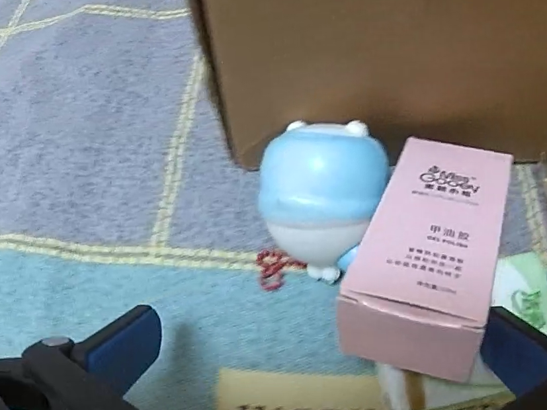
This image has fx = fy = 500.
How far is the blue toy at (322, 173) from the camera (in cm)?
16.4
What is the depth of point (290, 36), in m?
0.14
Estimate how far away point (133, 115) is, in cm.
21.9
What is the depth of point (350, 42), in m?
0.14
